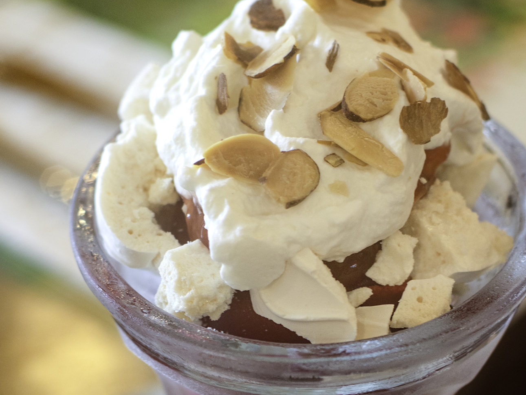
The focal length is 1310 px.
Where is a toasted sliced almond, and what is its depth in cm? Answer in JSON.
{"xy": [359, 143], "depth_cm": 25.1}
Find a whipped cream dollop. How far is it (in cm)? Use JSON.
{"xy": [300, 156], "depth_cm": 25.0}
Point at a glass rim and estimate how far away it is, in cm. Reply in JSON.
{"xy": [339, 354], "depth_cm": 24.2}
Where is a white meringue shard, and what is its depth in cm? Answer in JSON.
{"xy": [132, 197], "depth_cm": 26.7}
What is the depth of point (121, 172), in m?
0.267
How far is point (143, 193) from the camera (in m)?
0.269
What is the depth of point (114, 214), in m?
0.262
